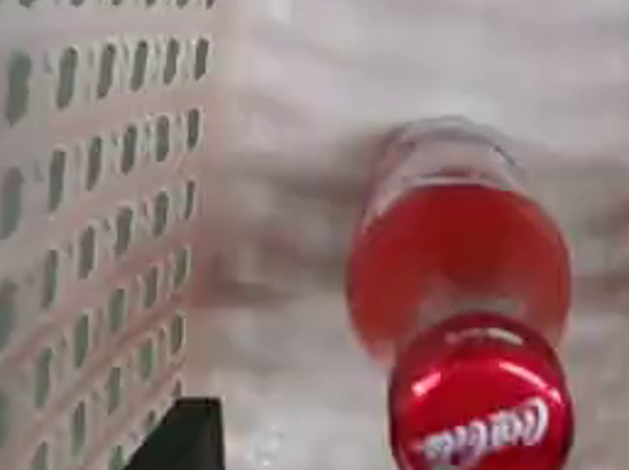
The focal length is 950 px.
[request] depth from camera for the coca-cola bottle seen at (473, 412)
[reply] 0.14 m.
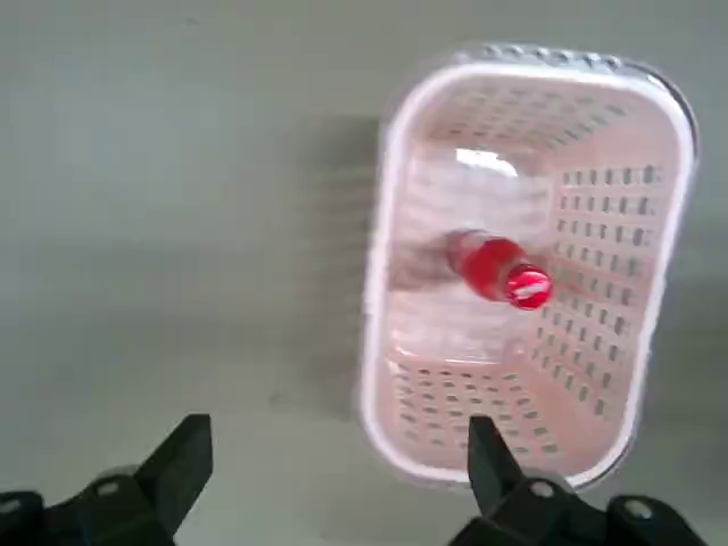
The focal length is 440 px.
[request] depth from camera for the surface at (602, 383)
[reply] 0.34 m.
